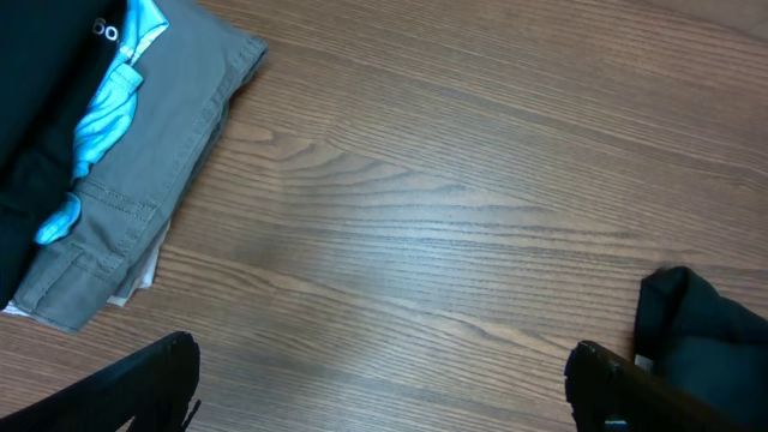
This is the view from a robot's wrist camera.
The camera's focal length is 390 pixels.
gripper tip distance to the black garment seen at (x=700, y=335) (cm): 39
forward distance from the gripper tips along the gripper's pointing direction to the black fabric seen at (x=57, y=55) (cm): 18
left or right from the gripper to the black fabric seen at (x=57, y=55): left
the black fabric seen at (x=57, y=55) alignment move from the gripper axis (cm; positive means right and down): [-20, -6]
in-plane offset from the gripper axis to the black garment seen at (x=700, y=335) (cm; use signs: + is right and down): [29, 18]
